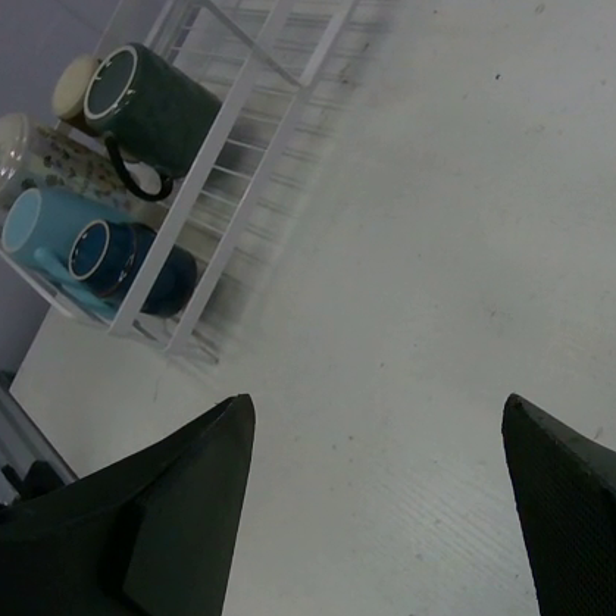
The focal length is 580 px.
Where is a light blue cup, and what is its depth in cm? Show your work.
Pixel: (47, 218)
Edges: (54, 279), (86, 199)
Size in pixels = √((86 − 54)² + (279 − 199)²) = 86 px
True size ≈ 7.2 cm
Distance from the camera = focal length × true size / size in pixels = 580 × 7.2 / 86 = 48.6 cm
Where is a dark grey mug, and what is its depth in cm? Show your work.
Pixel: (155, 115)
Edges: (111, 164), (177, 70)
Size in pixels = √((177 − 111)² + (164 − 70)²) = 115 px
True size ≈ 9.6 cm
Distance from the camera = focal length × true size / size in pixels = 580 × 9.6 / 115 = 48.4 cm
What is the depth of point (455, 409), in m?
0.37
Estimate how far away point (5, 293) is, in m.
0.70
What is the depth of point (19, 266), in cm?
46.0
